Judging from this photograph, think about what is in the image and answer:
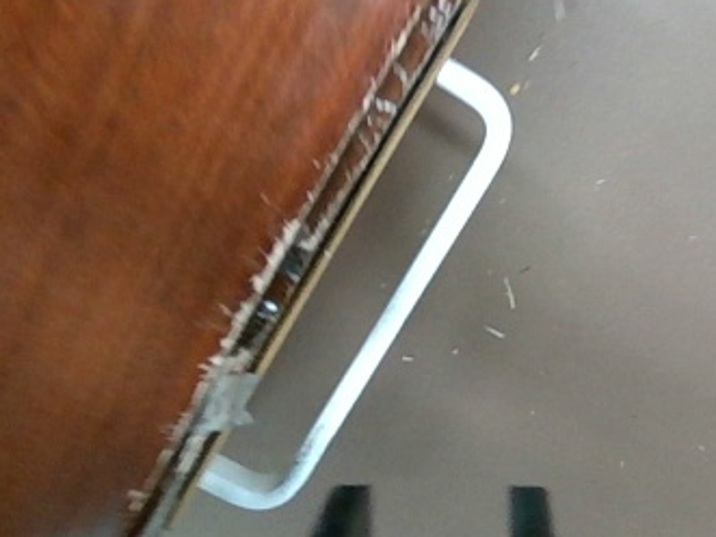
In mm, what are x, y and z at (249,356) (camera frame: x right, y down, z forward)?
(-29, 24, 242)

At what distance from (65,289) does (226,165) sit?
5.4 centimetres

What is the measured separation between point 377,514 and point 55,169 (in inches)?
12.09

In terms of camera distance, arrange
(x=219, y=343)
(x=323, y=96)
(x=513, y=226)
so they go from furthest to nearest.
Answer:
(x=513, y=226), (x=219, y=343), (x=323, y=96)

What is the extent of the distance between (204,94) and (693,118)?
0.873 feet

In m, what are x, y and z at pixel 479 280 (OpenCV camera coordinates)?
(0.062, 0.006, 0.422)

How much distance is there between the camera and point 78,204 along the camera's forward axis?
8.62 inches

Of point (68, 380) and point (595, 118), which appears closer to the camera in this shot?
point (68, 380)

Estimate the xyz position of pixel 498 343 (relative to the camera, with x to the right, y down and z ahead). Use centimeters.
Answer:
(7.3, 3.8, 42.9)

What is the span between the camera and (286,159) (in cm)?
20.7

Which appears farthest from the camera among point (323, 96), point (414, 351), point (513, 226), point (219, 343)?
point (414, 351)

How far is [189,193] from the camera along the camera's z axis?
21.3 centimetres

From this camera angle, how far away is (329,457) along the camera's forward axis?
46.2 cm

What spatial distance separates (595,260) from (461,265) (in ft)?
0.221

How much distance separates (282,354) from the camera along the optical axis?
44.9 cm

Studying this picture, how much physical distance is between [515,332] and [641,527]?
0.433ft

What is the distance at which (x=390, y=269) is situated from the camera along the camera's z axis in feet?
1.402

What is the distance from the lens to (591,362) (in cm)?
42.4

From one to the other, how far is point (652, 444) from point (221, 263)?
0.987 feet

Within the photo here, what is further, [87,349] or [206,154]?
[87,349]

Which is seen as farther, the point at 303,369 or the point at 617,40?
the point at 303,369

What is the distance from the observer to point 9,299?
0.752 ft

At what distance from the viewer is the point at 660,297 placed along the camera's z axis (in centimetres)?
40.9
